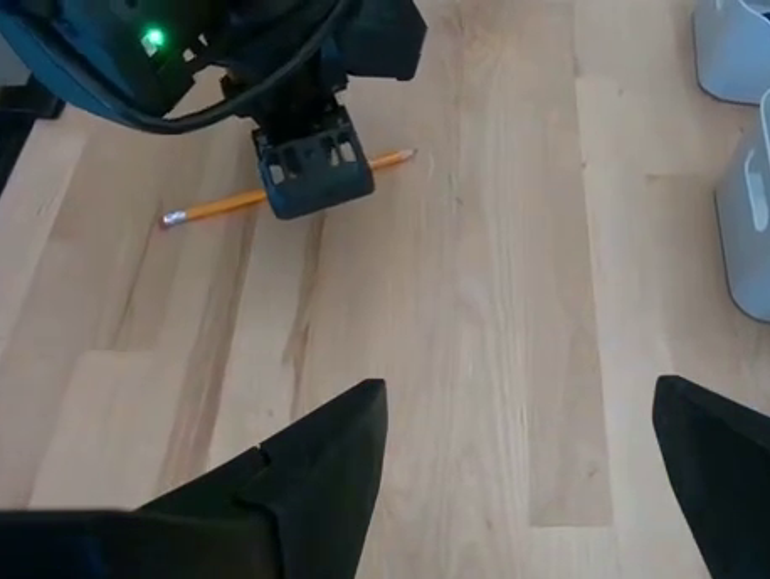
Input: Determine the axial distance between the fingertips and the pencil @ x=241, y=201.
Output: 0.290 metres.
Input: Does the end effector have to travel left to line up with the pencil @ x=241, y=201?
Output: Yes.
